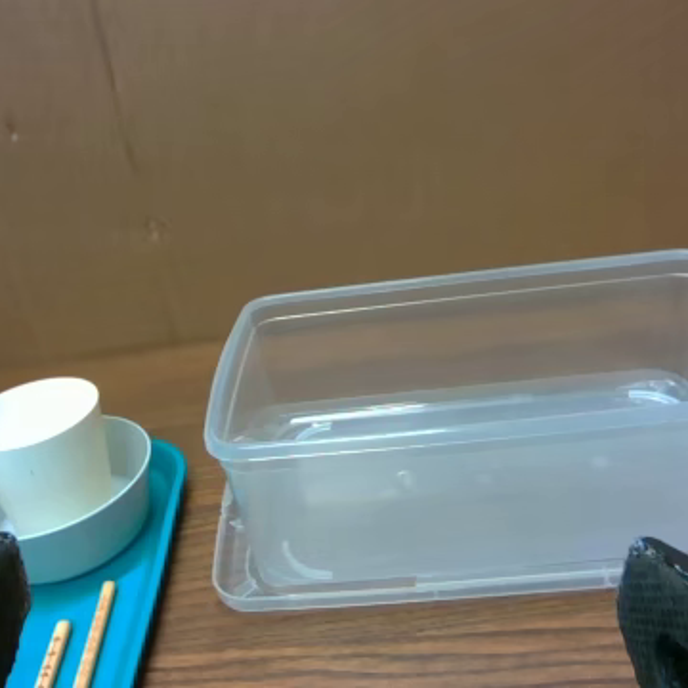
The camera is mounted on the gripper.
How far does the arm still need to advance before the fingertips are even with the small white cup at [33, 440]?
7.9 in
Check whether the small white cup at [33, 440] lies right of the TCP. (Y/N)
N
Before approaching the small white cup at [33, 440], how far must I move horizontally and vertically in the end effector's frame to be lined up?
left by 6.0 in; down by 4.4 in
